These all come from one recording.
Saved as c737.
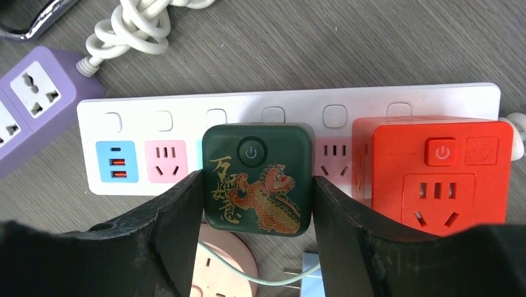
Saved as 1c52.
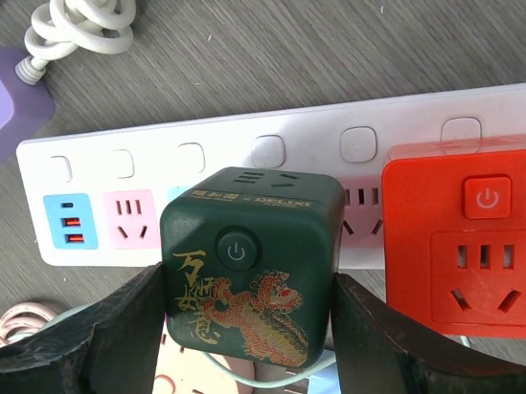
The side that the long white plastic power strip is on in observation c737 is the left.
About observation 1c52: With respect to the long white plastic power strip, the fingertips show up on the right side of the frame.
